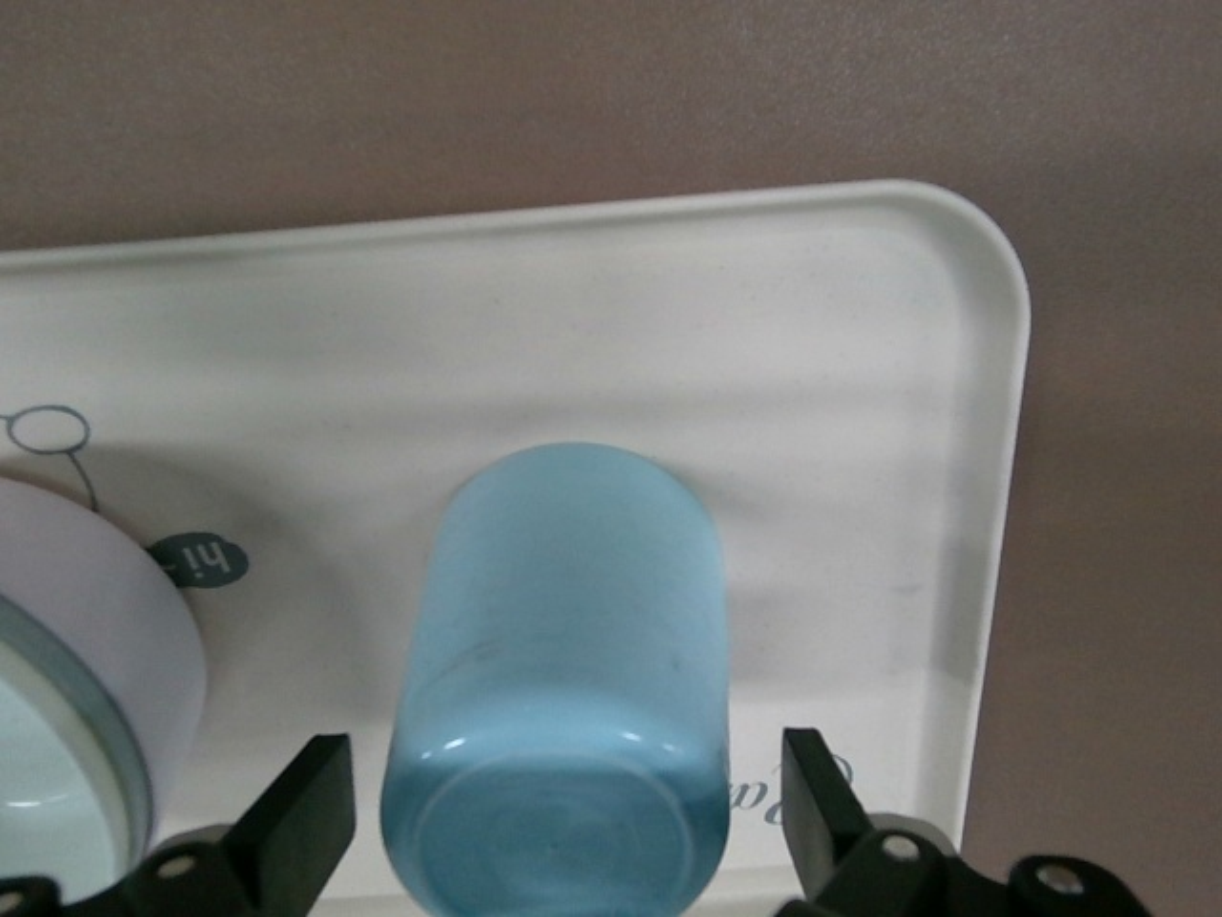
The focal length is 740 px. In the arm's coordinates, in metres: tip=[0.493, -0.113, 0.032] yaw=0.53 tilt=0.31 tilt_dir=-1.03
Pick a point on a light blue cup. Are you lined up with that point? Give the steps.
Light blue cup: pixel (558, 765)
Where the gripper would land: (577, 645)
Gap right in the image ~ 0.003 m
Gap up in the image ~ 0.040 m (measured parallel to the ground, though from here the point appears below the landing spot)
Image right, in the arm's axes = (cos(yaw), sin(yaw)) = (cos(0.53), sin(0.53)) = (0.863, 0.506)
Image up, in the arm's axes = (-sin(yaw), cos(yaw)) = (-0.506, 0.863)
Move = gap right * image right + gap up * image up = 0.003 * (0.863, 0.506) + 0.040 * (-0.506, 0.863) = (-0.018, 0.036) m
Target = tip + move = (0.493, -0.113) + (-0.018, 0.036) = (0.475, -0.077) m
Length of the move = sqrt((-0.018)**2 + 0.036**2) = 0.040 m
Lined up (within 0.02 m)? 0.040 >= 0.02, so no
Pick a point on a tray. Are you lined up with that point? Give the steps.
Tray: pixel (273, 402)
Where the gripper would land: (577, 645)
Gap right in the image ~ -0.067 m
Gap up in the image ~ 0.069 m
Image right, in the arm's axes = (cos(yaw), sin(yaw)) = (cos(0.53), sin(0.53)) = (0.863, 0.506)
Image up, in the arm's axes = (-sin(yaw), cos(yaw)) = (-0.506, 0.863)
Move = gap right * image right + gap up * image up = -0.067 * (0.863, 0.506) + 0.069 * (-0.506, 0.863) = (-0.093, 0.026) m
Target = tip + move = (0.493, -0.113) + (-0.093, 0.026) = (0.400, -0.087) m
Length of the move = sqrt((-0.093)**2 + 0.026**2) = 0.097 m
Lined up (within 0.02 m)? 0.097 >= 0.02, so no
